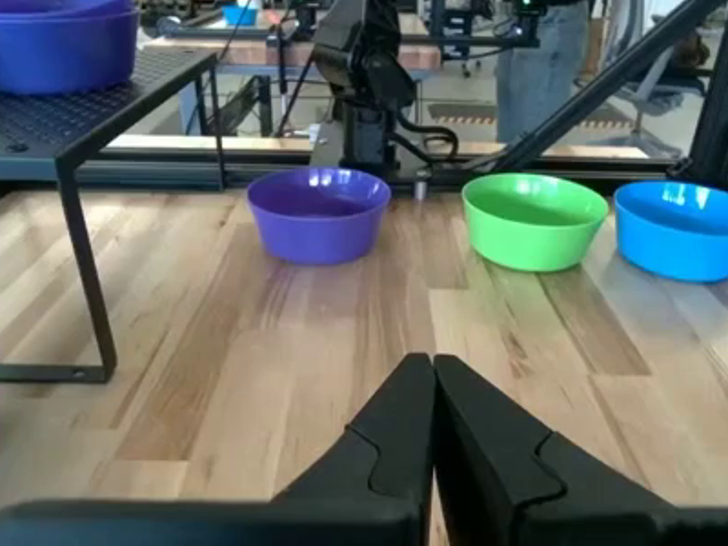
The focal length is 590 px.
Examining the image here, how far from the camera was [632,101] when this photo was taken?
3141mm

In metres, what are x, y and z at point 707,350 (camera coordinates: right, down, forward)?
(0.226, 0.051, 0.378)

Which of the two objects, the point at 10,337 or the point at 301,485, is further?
the point at 10,337

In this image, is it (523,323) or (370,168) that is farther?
(370,168)

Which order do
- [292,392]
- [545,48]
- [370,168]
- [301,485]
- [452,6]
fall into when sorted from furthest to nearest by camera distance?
[452,6]
[545,48]
[370,168]
[292,392]
[301,485]

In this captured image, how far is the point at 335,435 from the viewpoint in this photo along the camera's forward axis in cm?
31.0

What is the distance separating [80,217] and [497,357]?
9.91 inches

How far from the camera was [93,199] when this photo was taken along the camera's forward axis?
594mm

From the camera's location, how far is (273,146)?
683mm

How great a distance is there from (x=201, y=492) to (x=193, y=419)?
0.05 meters

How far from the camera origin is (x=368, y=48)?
0.55 meters

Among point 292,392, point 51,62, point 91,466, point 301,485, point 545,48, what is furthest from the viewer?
point 545,48

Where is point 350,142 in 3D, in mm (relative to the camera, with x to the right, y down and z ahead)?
(-13, -132, 605)

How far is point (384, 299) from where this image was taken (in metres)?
0.43

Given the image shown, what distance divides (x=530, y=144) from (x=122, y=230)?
0.40 metres

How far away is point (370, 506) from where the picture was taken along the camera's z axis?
3.5cm

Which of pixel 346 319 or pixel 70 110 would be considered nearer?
pixel 70 110

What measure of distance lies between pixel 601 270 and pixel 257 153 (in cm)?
38.2

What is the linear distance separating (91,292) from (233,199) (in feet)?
0.93

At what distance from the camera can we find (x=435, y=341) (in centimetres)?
38.4

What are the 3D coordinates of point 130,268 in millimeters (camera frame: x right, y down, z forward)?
(-183, -3, 470)

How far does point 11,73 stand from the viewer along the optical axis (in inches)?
14.79

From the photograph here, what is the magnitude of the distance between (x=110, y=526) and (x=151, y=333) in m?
0.38
